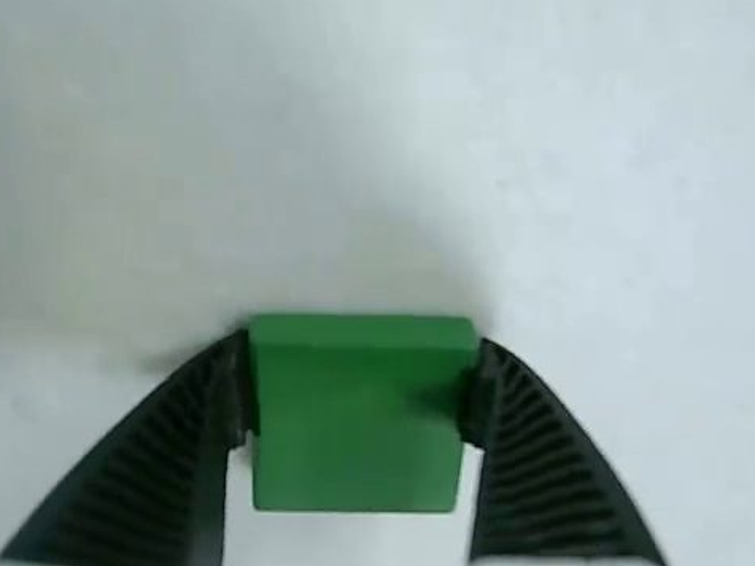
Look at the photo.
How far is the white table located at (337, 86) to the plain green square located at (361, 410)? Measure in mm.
57
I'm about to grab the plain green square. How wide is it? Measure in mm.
37
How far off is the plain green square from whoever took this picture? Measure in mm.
131
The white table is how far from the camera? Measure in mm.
112
